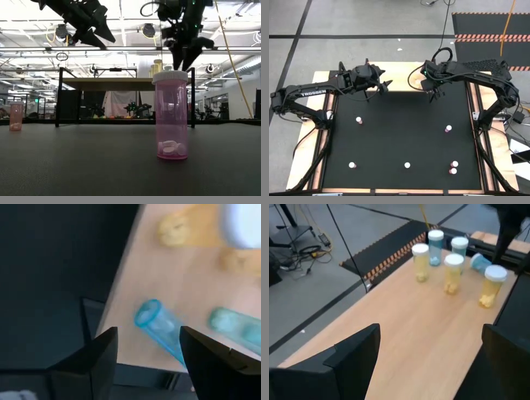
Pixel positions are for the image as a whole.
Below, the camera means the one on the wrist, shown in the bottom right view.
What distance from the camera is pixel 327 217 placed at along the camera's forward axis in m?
3.230

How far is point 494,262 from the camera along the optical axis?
271mm

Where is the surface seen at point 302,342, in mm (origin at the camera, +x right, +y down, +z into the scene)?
(-776, 326, 1475)

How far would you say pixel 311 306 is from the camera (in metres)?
1.746

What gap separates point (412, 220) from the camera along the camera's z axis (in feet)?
9.160

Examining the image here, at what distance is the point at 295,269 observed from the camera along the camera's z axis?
2217 mm

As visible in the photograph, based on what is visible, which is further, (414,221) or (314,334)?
(414,221)

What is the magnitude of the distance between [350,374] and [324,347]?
0.625 ft

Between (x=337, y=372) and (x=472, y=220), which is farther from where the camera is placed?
(x=472, y=220)

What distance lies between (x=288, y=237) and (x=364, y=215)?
1.239 metres

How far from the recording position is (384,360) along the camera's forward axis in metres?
0.219

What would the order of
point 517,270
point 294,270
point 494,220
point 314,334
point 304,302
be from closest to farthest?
point 517,270, point 314,334, point 304,302, point 294,270, point 494,220

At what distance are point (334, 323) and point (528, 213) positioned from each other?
302mm

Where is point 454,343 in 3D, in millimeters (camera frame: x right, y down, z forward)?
(71, 54, 222)

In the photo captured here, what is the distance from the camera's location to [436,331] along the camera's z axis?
0.237 m

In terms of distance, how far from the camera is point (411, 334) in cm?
23.9

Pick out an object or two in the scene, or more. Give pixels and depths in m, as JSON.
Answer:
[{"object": "wooden shelf", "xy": [419, 329], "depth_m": 0.243}]

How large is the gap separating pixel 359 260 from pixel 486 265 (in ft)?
6.696
